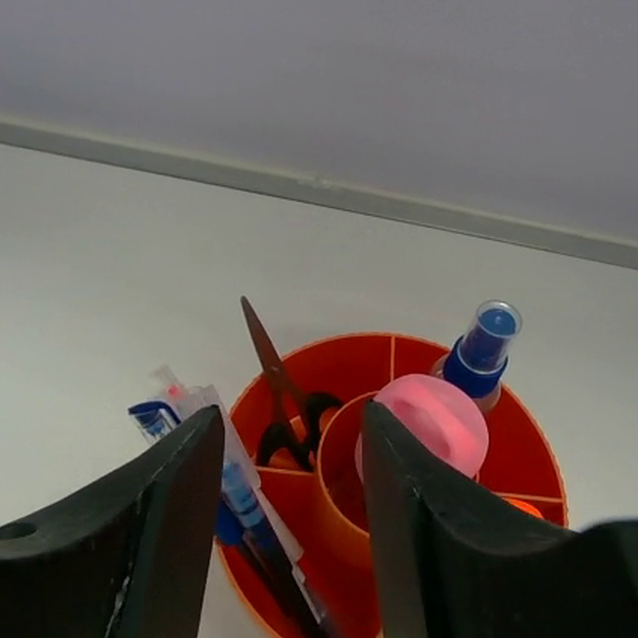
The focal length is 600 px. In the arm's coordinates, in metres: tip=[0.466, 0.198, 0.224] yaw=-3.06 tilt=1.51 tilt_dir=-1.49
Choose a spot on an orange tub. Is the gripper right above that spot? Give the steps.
Orange tub: pixel (320, 506)
Going straight down, the gripper lands at: (288, 551)
Gap right in the image ≈ 0.012 m
Gap up in the image ≈ 0.012 m
Image right, in the arm's axes = (cos(yaw), sin(yaw)) = (cos(-3.06), sin(-3.06)) = (-0.997, -0.082)
Image up, in the arm's axes = (-sin(yaw), cos(yaw)) = (0.082, -0.997)
Move = gap right × image right + gap up × image up = 0.012 × (-0.997, -0.082) + 0.012 × (0.082, -0.997) = (-0.011, -0.013) m
Target = tip + move = (0.466, 0.198) + (-0.011, -0.013) = (0.455, 0.185) m
Distance to move = √((-0.011)² + (-0.013)²) = 0.017 m
Lined up (within 0.02 m)? 0.017 < 0.02, so yes
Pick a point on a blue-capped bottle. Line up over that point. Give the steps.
Blue-capped bottle: pixel (475, 365)
Going straight down, the gripper lands at: (288, 551)
Gap right in the image ≈ 0.071 m
Gap up in the image ≈ 0.054 m
Image right, in the arm's axes = (cos(yaw), sin(yaw)) = (cos(-3.06), sin(-3.06)) = (-0.997, -0.082)
Image up, in the arm's axes = (-sin(yaw), cos(yaw)) = (0.082, -0.997)
Move = gap right × image right + gap up × image up = 0.071 × (-0.997, -0.082) + 0.054 × (0.082, -0.997) = (-0.066, -0.060) m
Target = tip + move = (0.466, 0.198) + (-0.066, -0.060) = (0.400, 0.138) m
Distance to move = √((-0.066)² + (-0.060)²) = 0.089 m
Lined up before moving (within 0.02 m)? 0.089 ≥ 0.02, so no
